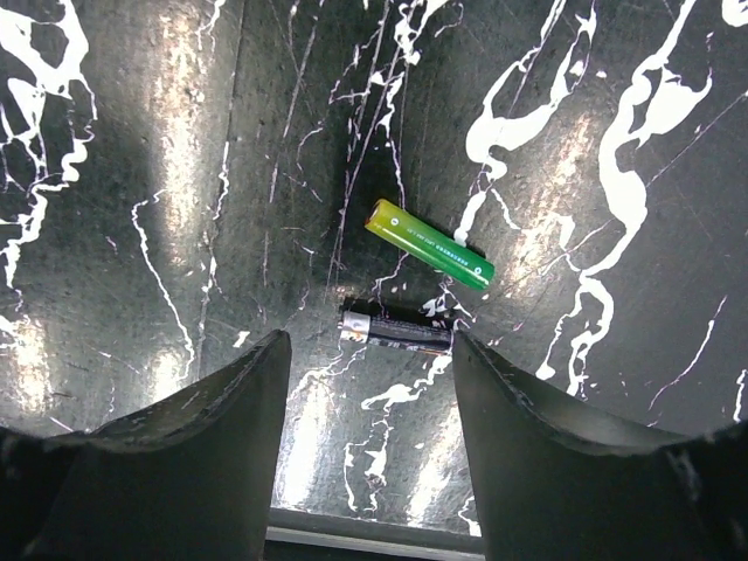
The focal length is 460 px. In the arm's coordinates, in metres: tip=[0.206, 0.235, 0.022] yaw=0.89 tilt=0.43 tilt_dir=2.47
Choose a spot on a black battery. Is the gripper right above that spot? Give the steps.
Black battery: at (397, 330)
Where the gripper would land: (373, 335)
Offset right in the image ≈ 0.008 m
Offset up in the image ≈ -0.001 m
Image right, in the arm's axes = (cos(yaw), sin(yaw)) = (cos(0.89), sin(0.89)) = (0.629, 0.777)
Image up, in the arm's axes = (-sin(yaw), cos(yaw)) = (-0.777, 0.629)
Move = offset right · image right + offset up · image up = 0.008 · (0.629, 0.777) + (-0.001) · (-0.777, 0.629) = (0.006, 0.006) m
Target = tip + move = (0.206, 0.235) + (0.006, 0.006) = (0.212, 0.241) m
Distance to move = √(0.006² + 0.006²) = 0.008 m
Lined up (within 0.02 m)? 0.008 < 0.02, so yes
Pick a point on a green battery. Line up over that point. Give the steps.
Green battery: at (429, 242)
Where the gripper would land: (373, 335)
Offset right in the image ≈ 0.018 m
Offset up in the image ≈ 0.034 m
Image right, in the arm's axes = (cos(yaw), sin(yaw)) = (cos(0.89), sin(0.89)) = (0.629, 0.777)
Image up, in the arm's axes = (-sin(yaw), cos(yaw)) = (-0.777, 0.629)
Move = offset right · image right + offset up · image up = 0.018 · (0.629, 0.777) + 0.034 · (-0.777, 0.629) = (-0.015, 0.035) m
Target = tip + move = (0.206, 0.235) + (-0.015, 0.035) = (0.191, 0.270) m
Distance to move = √((-0.015)² + 0.035²) = 0.038 m
Lined up to begin with (within 0.02 m)? 0.038 ≥ 0.02, so no
